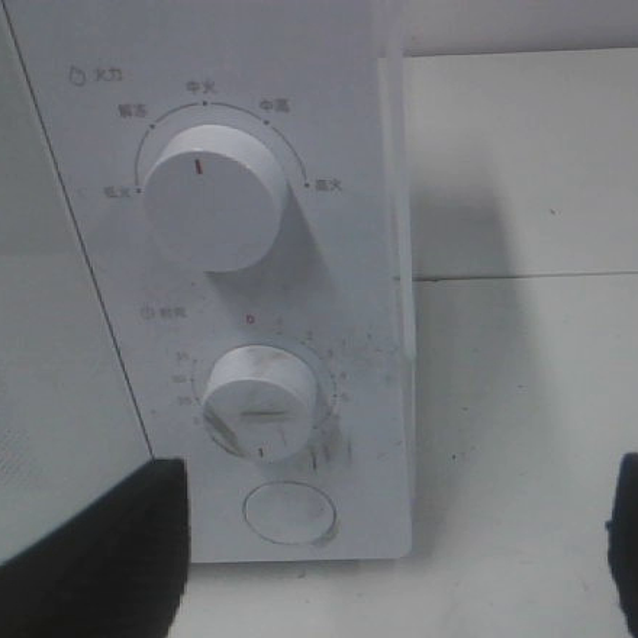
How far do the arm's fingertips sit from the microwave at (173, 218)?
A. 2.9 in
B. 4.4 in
B. 4.4 in
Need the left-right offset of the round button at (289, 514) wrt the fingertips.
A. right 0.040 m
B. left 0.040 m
B. left 0.040 m
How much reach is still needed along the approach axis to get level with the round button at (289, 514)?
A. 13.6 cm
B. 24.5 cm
A. 13.6 cm
